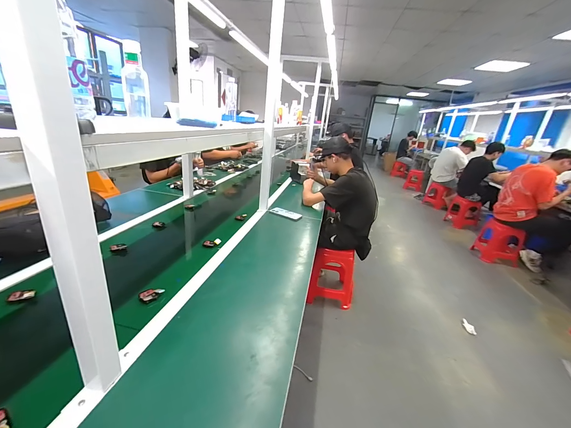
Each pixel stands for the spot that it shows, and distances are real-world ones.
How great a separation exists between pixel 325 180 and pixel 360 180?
1.198 ft

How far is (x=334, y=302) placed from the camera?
70.83 inches

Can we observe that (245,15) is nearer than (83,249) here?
No

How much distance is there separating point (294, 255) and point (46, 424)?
0.946 meters

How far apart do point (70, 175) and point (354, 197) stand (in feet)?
4.271

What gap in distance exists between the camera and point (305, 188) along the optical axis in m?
1.560

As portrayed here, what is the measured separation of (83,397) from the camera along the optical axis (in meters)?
0.410

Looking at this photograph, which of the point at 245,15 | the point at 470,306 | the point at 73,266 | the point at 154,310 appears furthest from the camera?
the point at 245,15

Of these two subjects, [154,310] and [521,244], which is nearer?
[154,310]

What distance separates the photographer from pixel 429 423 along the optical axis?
0.894 metres

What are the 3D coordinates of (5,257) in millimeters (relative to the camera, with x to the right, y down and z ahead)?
(-807, 126, 723)

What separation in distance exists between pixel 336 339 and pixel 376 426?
17.90 inches

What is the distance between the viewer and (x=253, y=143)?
2755 millimetres

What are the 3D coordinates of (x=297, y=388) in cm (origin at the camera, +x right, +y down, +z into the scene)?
(5.3, 77.3, 111.5)

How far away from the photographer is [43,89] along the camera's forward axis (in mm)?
267

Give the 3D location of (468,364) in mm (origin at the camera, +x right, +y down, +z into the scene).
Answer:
(908, 746, 1247)

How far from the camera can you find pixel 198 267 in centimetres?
77.8

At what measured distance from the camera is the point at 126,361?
18.62 inches

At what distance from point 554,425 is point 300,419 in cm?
101.1

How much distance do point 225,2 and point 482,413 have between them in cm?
329.5

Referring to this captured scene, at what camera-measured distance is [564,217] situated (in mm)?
1775

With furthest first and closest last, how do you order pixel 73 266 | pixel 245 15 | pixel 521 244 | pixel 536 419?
pixel 245 15
pixel 521 244
pixel 536 419
pixel 73 266

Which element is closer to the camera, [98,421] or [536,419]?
[98,421]
